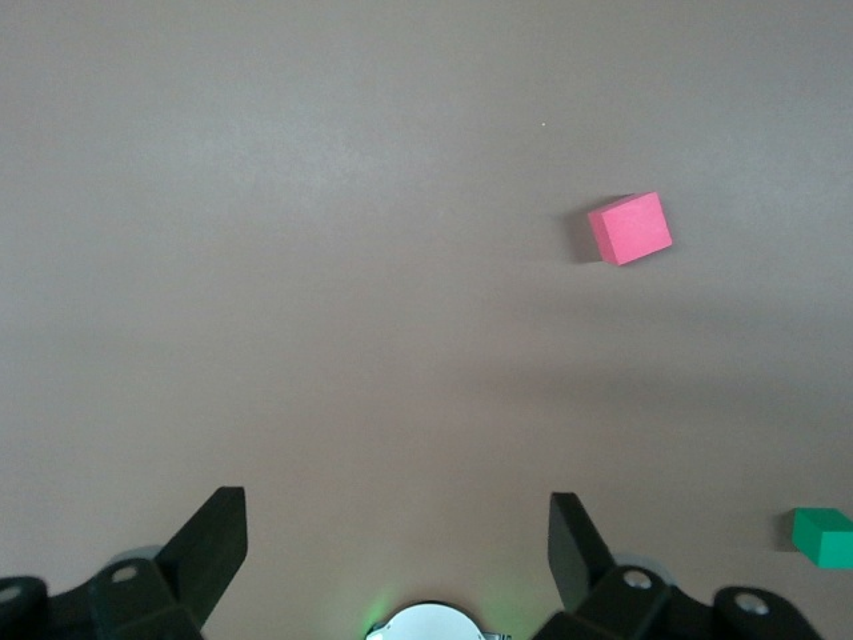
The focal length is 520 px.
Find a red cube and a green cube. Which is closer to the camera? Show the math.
Red cube: at (631, 230), depth ≈ 53.8 cm
Green cube: at (824, 536), depth ≈ 60.8 cm
Comparison: 53.8 < 60.8
Answer: red cube
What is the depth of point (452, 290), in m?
0.623
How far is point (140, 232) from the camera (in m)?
0.631
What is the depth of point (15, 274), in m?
0.652
